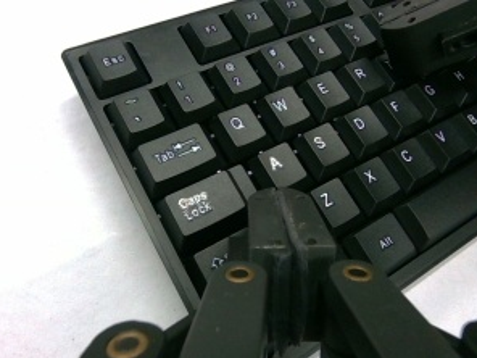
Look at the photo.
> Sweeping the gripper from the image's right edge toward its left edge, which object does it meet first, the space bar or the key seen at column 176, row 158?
the space bar
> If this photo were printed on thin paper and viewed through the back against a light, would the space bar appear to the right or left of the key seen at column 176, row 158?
left
